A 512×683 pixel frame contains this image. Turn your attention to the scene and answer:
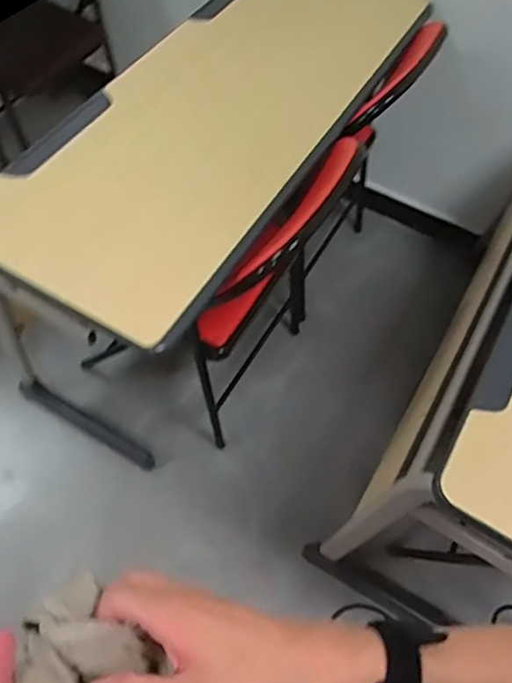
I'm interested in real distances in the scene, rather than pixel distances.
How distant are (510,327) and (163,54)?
0.914 m

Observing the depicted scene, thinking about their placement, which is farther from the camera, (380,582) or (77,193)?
(380,582)

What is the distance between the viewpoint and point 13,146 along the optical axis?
69.16 inches

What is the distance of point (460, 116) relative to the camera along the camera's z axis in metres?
1.860

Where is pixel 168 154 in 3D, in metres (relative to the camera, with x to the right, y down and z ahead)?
(-0.196, -0.420, 1.318)

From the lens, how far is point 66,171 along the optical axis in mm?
1132

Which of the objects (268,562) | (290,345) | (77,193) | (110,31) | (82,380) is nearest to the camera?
(77,193)

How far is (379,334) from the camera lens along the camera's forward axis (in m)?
1.794

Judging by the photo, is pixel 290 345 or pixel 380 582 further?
pixel 290 345

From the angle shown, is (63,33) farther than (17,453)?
Yes

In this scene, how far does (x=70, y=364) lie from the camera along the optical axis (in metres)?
1.599

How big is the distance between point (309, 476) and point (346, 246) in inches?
35.73

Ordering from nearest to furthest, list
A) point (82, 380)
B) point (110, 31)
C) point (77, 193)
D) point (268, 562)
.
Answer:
1. point (77, 193)
2. point (268, 562)
3. point (82, 380)
4. point (110, 31)

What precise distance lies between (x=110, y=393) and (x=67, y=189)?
0.658 m

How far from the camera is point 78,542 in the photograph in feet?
4.774

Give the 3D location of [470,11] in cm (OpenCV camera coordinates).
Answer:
(59.5, -91.8, 164.7)

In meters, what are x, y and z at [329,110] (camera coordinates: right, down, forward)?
(0.190, -0.599, 1.531)

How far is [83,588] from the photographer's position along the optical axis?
38.2cm

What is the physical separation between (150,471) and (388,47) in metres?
1.245

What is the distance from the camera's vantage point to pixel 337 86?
159.3 cm

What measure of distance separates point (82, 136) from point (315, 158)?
463mm

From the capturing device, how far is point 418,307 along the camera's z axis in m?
1.792

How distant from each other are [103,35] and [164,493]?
1572mm
